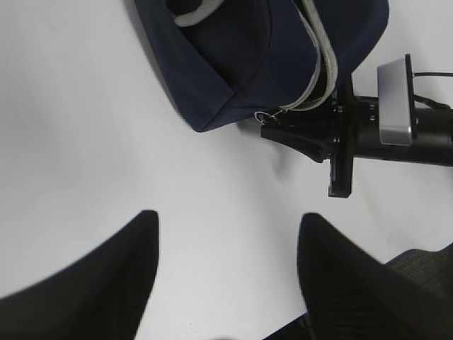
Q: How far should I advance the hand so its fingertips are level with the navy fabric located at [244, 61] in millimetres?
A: 170 mm
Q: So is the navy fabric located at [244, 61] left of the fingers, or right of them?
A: right
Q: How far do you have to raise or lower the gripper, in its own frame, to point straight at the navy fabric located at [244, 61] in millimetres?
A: up 46 mm
